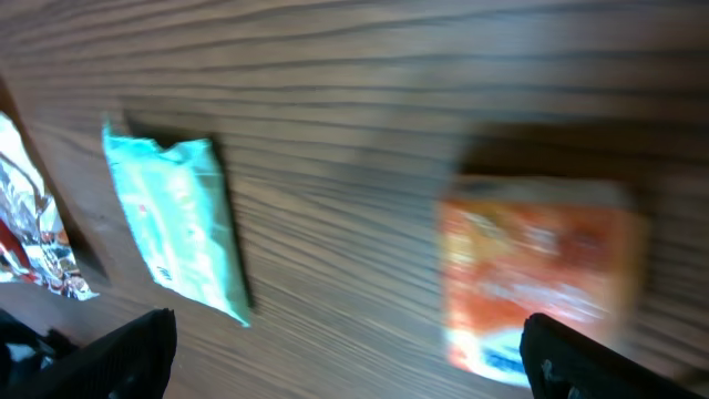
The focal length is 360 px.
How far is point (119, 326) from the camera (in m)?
0.395
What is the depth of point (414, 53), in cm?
11.8
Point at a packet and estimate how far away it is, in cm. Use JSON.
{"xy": [543, 233], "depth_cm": 10.3}
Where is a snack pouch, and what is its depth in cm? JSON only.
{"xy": [168, 181], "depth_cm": 17.8}
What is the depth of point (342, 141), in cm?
14.7
